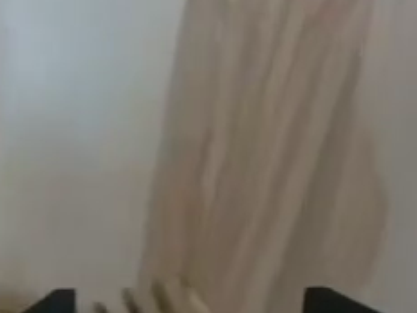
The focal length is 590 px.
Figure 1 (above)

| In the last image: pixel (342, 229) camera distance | 159 millimeters |
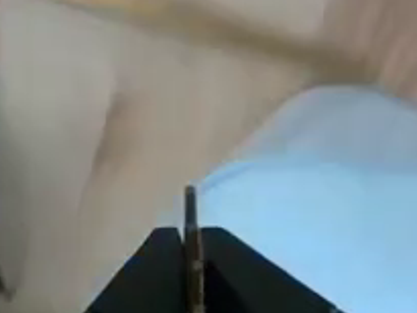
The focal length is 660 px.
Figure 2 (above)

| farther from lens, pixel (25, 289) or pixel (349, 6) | Pixel (25, 289) |
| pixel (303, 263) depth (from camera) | 201 millimeters |
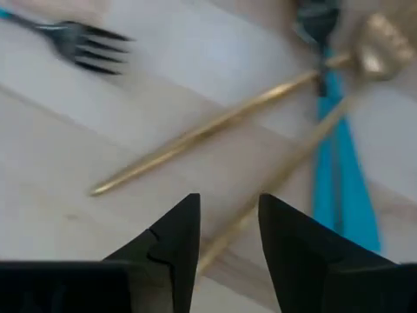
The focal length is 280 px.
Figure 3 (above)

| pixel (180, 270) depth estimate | 73 millimeters |
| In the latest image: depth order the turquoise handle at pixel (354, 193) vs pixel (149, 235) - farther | The turquoise handle at pixel (354, 193) |
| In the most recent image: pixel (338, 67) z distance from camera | 142 millimeters |
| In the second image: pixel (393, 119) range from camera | 180 millimeters |
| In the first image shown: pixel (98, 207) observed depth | 156 millimeters |
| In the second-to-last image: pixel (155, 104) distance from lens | 195 millimeters |
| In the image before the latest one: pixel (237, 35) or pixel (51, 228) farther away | Pixel (51, 228) |
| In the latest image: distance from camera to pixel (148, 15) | 145 millimeters |
